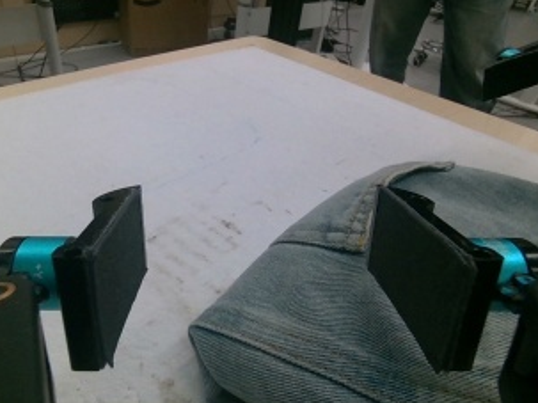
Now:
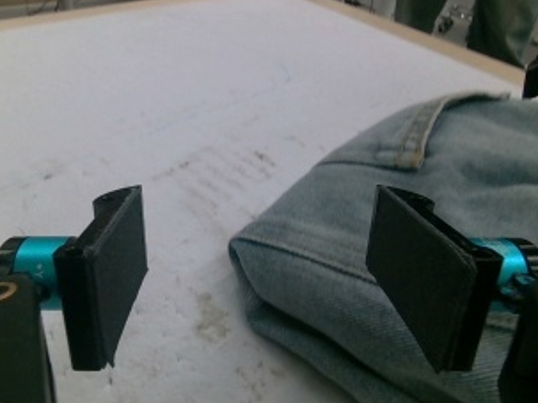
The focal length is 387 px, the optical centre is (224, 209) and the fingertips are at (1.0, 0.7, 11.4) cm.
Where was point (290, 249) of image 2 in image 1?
[243, 339]
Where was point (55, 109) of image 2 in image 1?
[29, 186]
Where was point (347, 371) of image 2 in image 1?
out of view
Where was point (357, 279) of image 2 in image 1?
[306, 372]
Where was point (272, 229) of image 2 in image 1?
[227, 317]
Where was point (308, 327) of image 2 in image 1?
out of view
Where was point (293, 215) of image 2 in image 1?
[248, 301]
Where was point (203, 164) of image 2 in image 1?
[170, 237]
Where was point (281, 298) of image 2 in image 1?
[237, 388]
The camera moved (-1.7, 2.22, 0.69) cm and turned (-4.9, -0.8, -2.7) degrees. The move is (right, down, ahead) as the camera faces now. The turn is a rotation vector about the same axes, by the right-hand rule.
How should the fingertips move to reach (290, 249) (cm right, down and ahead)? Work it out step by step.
Match in image 1: (243, 339)
Lens distortion: small
With the camera's turn undone = (243, 339) rotated by (4.9, 0.8, 2.7) degrees = (243, 304)
Parallax in y = 304 - 249 = 55 px
Pixels from centre = 304 - 209 = 95 px
Depth = (focal length · move down - pixels from centre · move ahead) / parallax = (387 · 2.22 - 95 · 0.69) / 55 = (859.14 - 65.55) / 55 = 793.59 / 55 = 14.4 cm
Right of the camera = (x - centre x) · depth / focal length = (290 - 224) · 14.4 / 387 = 2.5 cm
Down from the camera = (y - centre y) · depth / focal length = (249 - 209) · 14.4 / 387 = 1.5 cm
From the fingertips = (right, down, depth) - fingertips = (2.5, 1.5, 14.4) - (1.0, 0.7, 11.4) = (1.5, 0.8, 3.0) cm
Between the fingers? no
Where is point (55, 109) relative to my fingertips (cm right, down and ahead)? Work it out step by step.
Match in image 1: (29, 186)
Lens distortion: small
With the camera's turn undone = (29, 186) rotated by (4.9, 0.8, 2.7) degrees = (36, 144)
Parallax in y = 144 - 109 = 35 px
Pixels from centre = 144 - 209 = -65 px
Depth = (focal length · move down - pixels from centre · move ahead) / parallax = (387 · 2.22 - (-65) · 0.69) / 35 = (859.14 - (-44.85)) / 35 = 903.99 / 35 = 25.8 cm
Right of the camera = (x - centre x) · depth / focal length = (55 - 224) · 25.8 / 387 = -11.3 cm
Down from the camera = (y - centre y) · depth / focal length = (109 - 209) · 25.8 / 387 = -6.7 cm
From the fingertips = (right, down, depth) - fingertips = (-11.3, -6.7, 25.8) - (1.0, 0.7, 11.4) = (-12.3, -7.4, 14.4) cm
Between the fingers? no
